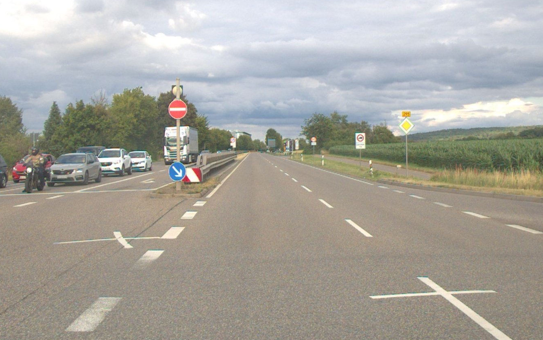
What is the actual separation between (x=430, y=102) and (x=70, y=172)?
17.4 meters

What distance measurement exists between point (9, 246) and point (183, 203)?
7.84 meters

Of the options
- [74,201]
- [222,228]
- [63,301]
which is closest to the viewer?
[63,301]

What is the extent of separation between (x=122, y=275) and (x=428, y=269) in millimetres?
3970

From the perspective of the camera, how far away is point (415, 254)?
10.1m

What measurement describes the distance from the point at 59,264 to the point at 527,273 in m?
6.21

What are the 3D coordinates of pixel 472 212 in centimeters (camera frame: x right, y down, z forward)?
(524, 106, 1724)

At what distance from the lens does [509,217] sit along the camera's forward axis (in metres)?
16.2

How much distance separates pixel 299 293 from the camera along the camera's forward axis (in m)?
7.26

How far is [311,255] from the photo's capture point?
9.94 metres

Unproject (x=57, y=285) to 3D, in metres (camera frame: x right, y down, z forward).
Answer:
(-2.46, 1.26, 7.59)

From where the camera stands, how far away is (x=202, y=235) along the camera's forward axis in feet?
39.9

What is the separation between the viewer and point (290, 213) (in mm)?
16397

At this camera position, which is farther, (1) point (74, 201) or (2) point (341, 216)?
(1) point (74, 201)

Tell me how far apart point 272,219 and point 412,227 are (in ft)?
10.2

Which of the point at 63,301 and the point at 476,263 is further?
the point at 476,263

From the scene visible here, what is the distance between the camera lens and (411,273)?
8.56m

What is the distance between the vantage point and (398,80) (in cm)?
3232

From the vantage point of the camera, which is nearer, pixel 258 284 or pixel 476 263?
pixel 258 284

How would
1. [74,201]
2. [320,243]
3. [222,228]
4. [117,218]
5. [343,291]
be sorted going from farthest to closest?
1. [74,201]
2. [117,218]
3. [222,228]
4. [320,243]
5. [343,291]

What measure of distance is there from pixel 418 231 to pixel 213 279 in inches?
235

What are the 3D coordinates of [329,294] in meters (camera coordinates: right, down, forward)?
(0.64, 1.30, 7.30)

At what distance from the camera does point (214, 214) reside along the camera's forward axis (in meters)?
15.7
